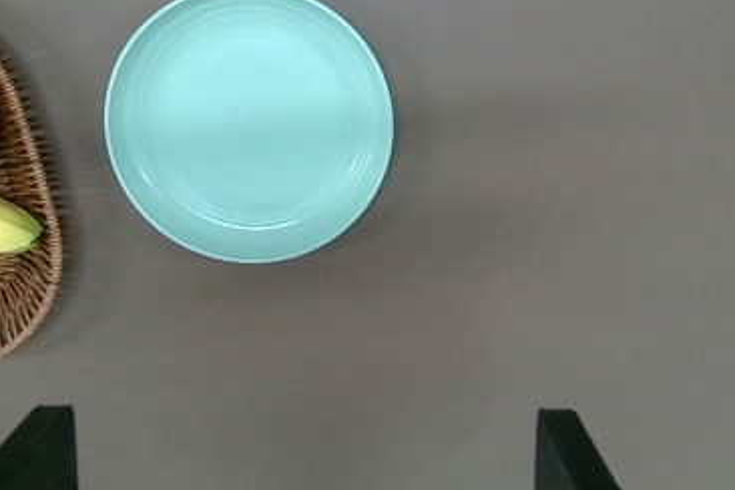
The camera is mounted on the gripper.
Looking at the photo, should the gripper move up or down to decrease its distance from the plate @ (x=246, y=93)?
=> up
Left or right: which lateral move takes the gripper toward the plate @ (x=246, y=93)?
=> left
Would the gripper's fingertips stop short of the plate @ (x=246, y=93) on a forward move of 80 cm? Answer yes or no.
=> no
